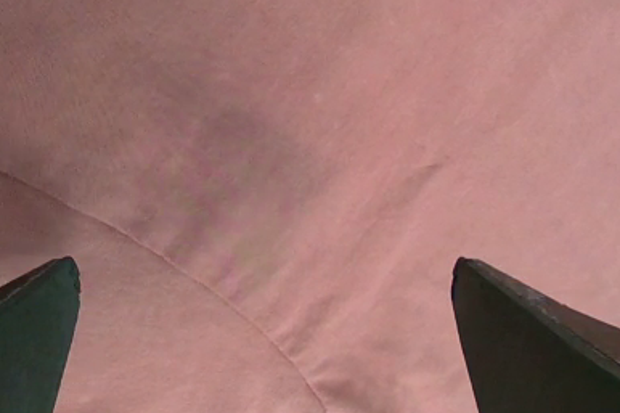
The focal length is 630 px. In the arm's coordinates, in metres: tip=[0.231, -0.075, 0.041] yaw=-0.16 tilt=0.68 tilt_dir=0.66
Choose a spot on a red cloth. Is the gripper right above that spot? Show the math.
Red cloth: pixel (275, 60)
Spot straight below the gripper: (213, 224)
Error right in the picture ≈ 0.019 m
Error up in the picture ≈ 0.044 m
Picture right, in the arm's axes = (cos(yaw), sin(yaw)) = (cos(-0.16), sin(-0.16)) = (0.987, -0.159)
Picture up, in the arm's axes = (-sin(yaw), cos(yaw)) = (0.159, 0.987)
Move = error right × picture right + error up × picture up = 0.019 × (0.987, -0.159) + 0.044 × (0.159, 0.987) = (0.026, 0.040) m
Goal = tip + move = (0.231, -0.075) + (0.026, 0.040) = (0.257, -0.035) m
Distance to move = √(0.026² + 0.040²) = 0.048 m
Lined up (within 0.02 m)? 0.048 ≥ 0.02, so no
